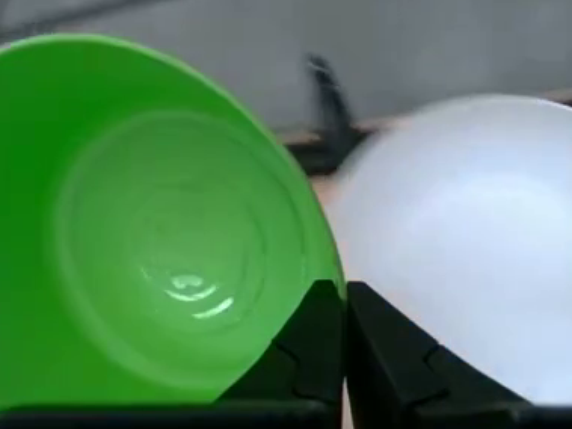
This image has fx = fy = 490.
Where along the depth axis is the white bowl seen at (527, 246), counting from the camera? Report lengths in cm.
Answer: 24.1 centimetres
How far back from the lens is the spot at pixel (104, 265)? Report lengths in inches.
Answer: 6.1 inches
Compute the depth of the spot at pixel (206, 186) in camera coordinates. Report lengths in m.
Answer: 0.141 metres
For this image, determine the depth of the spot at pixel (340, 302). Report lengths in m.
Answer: 0.093 metres
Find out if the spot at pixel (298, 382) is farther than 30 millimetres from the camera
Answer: Yep
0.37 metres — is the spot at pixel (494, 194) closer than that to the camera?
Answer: Yep
